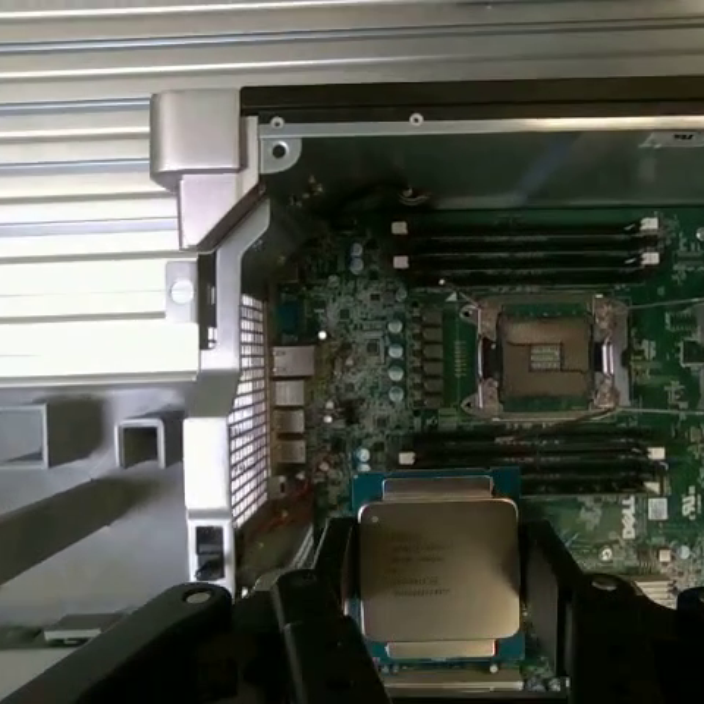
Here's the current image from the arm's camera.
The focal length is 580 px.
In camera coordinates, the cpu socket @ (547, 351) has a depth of thirty-five centimetres.
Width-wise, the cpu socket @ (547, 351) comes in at nine centimetres.
